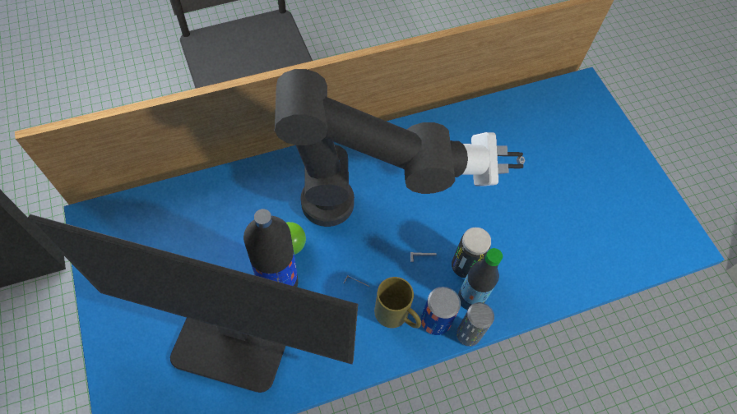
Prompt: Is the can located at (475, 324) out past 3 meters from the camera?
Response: nope

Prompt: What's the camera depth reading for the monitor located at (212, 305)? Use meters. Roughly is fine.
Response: 1.0 meters

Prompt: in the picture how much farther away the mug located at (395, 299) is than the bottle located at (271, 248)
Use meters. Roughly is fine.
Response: 0.2 meters

